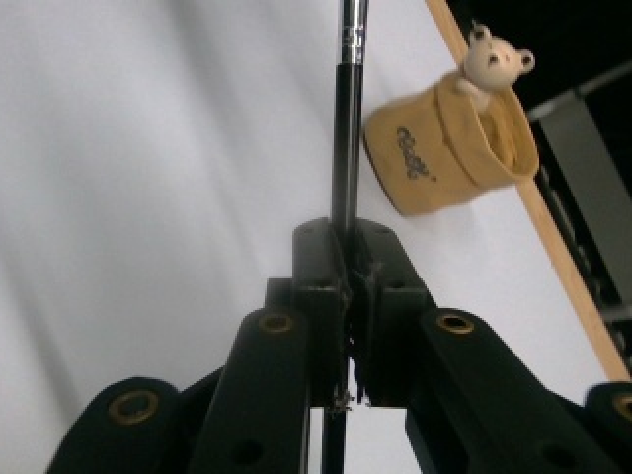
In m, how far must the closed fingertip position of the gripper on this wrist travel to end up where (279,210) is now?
0.12

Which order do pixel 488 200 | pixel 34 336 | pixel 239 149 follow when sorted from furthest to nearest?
pixel 488 200 → pixel 239 149 → pixel 34 336

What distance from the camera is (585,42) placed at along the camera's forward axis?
179.7cm

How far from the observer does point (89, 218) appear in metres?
0.17

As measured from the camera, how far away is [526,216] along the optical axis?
40.9 cm

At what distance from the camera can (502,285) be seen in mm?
347

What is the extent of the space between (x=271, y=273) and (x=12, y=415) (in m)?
0.12

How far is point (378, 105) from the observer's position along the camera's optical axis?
31.4 cm

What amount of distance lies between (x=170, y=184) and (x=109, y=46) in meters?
0.07

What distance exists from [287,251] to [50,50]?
5.53 inches

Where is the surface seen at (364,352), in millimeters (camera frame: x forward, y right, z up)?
(81, 9, -22)

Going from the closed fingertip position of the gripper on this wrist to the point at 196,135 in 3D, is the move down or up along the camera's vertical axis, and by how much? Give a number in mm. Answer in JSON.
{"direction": "up", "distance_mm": 57}

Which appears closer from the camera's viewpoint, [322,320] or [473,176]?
[322,320]

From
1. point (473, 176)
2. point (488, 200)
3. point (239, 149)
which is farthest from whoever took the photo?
point (488, 200)

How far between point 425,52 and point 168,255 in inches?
12.14

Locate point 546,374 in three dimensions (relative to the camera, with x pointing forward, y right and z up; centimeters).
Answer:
(34.9, 18.3, -11.0)

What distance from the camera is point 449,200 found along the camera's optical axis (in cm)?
26.9

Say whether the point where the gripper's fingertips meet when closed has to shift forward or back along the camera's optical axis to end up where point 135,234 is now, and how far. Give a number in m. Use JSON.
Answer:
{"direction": "forward", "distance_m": 0.066}

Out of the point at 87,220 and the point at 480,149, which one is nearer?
the point at 87,220

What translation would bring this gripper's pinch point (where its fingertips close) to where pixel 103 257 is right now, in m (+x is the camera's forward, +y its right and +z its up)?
(0.055, -0.089, -0.002)

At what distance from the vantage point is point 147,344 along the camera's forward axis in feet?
0.55

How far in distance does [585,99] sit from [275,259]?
162.5cm

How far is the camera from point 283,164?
0.790 feet

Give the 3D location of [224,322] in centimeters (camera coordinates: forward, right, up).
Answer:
(19.2, -4.2, -3.9)

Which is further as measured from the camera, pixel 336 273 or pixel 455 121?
pixel 455 121

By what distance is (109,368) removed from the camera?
158 millimetres
